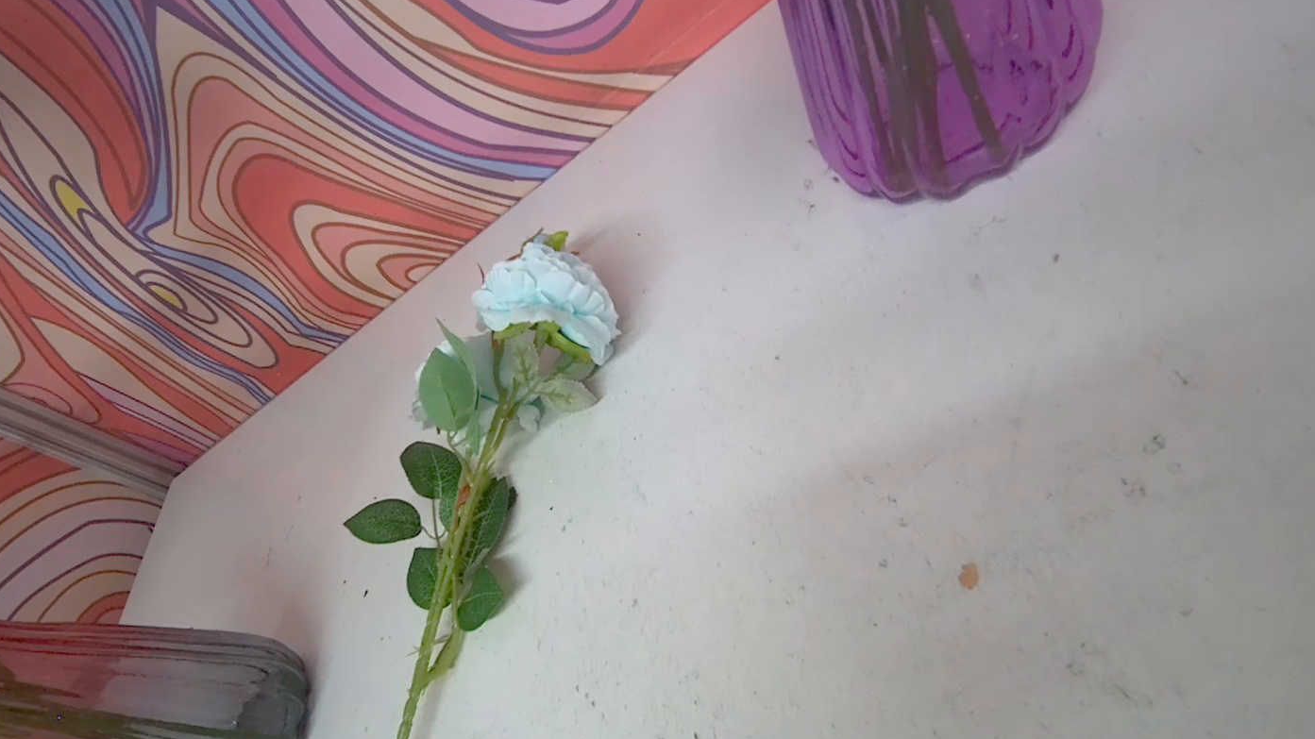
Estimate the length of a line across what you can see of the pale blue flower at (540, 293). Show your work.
Actual span ≈ 7.1 cm
Endpoints: (486, 276), (617, 318)
Span in pixels = √((617 − 486)² + (318 − 276)²) = 138 px
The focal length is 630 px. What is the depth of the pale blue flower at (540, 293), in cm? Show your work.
Depth = focal length × actual span / span in pixels = 630 × 7.1 / 138 = 32.4 cm
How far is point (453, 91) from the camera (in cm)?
50.0
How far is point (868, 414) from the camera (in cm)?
25.0
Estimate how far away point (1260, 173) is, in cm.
20.2
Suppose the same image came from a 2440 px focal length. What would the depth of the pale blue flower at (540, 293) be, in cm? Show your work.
Depth = focal length × actual span / span in pixels = 2440 × 7.1 / 138 = 125.5 cm
